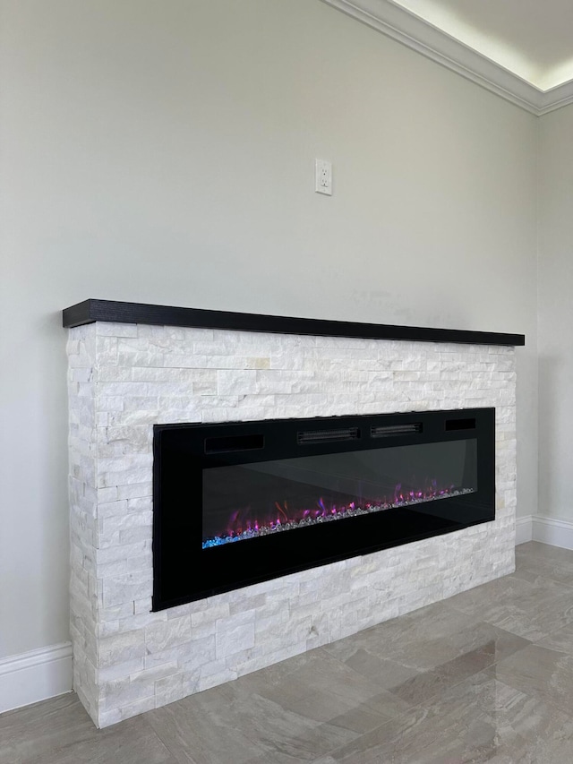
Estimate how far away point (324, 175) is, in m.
2.367
